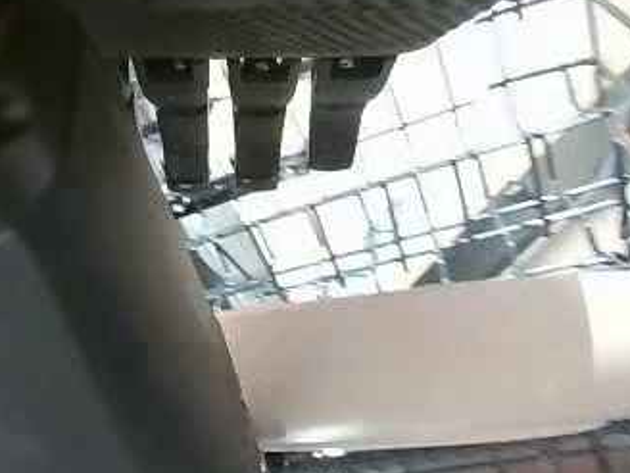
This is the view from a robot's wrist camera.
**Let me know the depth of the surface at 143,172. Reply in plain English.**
From the lens, the surface at 143,172 is about 6.7 cm away.

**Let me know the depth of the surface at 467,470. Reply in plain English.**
From the lens, the surface at 467,470 is about 24.7 cm away.

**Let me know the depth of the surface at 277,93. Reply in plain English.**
From the lens, the surface at 277,93 is about 13.8 cm away.

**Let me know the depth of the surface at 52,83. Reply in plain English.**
From the lens, the surface at 52,83 is about 5.2 cm away.

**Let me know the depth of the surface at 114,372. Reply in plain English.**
From the lens, the surface at 114,372 is about 6.4 cm away.

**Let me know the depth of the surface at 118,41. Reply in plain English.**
From the lens, the surface at 118,41 is about 7.0 cm away.

